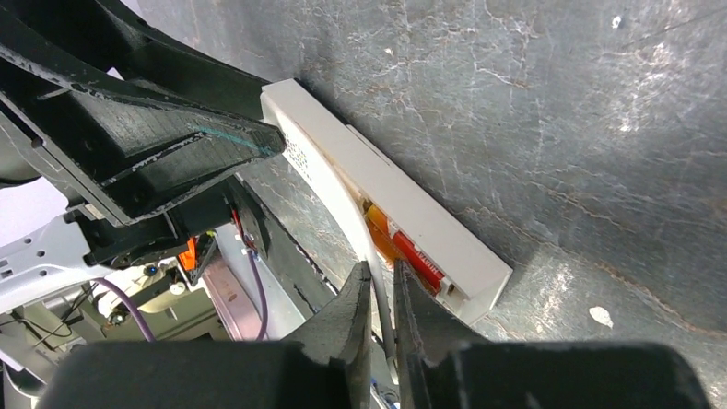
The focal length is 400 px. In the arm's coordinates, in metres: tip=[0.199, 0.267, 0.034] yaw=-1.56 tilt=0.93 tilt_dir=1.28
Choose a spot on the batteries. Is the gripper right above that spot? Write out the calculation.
Batteries: pixel (405, 247)
Where the gripper would land: (389, 265)
Error right in the picture ≈ 0.005 m
Error up in the picture ≈ 0.010 m
Picture right, in the arm's axes = (cos(yaw), sin(yaw)) = (cos(-1.56), sin(-1.56)) = (0.011, -1.000)
Picture up, in the arm's axes = (-sin(yaw), cos(yaw)) = (1.000, 0.011)
Move = error right × picture right + error up × picture up = 0.005 × (0.011, -1.000) + 0.010 × (1.000, 0.011) = (0.010, -0.005) m
Goal = tip + move = (0.199, 0.267) + (0.010, -0.005) = (0.209, 0.262) m
Distance to move = √(0.010² + (-0.005)²) = 0.011 m
Lined up (within 0.02 m)? 0.011 < 0.02, so yes
